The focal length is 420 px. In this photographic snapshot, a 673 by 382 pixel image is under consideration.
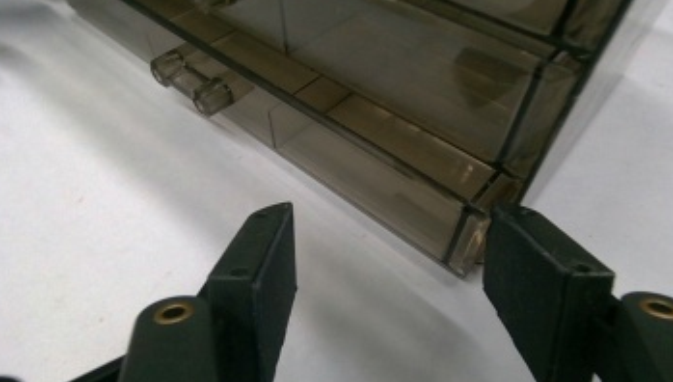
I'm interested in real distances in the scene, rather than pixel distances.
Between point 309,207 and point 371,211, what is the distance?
22mm

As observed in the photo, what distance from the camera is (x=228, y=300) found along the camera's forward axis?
64 millimetres

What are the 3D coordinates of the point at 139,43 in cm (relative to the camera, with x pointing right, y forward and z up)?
(-8.3, 18.3, 6.2)

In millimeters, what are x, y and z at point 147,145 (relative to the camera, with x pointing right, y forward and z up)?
(-70, 160, 17)

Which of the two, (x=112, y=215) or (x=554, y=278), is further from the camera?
(x=112, y=215)

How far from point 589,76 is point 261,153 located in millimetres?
111

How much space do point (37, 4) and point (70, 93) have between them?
0.271ft

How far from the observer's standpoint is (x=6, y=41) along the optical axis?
20.3 cm

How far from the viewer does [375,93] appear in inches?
3.84

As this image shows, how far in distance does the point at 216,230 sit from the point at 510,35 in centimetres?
10.1

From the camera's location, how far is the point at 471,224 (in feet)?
0.296

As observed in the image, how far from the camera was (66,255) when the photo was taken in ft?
0.429

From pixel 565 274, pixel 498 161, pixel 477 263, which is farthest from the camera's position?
pixel 477 263

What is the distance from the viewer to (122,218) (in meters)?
0.139

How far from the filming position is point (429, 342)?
0.112 m

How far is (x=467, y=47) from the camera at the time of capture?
0.086m

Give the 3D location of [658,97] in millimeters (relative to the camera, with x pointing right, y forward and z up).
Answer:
(140, 175, 41)

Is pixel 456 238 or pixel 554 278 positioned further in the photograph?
pixel 456 238

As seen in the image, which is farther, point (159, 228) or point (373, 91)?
point (159, 228)

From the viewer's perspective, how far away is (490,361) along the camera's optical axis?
0.354 ft

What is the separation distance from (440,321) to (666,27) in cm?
21.0

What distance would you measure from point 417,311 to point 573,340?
55mm

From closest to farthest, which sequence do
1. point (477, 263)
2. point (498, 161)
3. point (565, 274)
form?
point (565, 274)
point (498, 161)
point (477, 263)
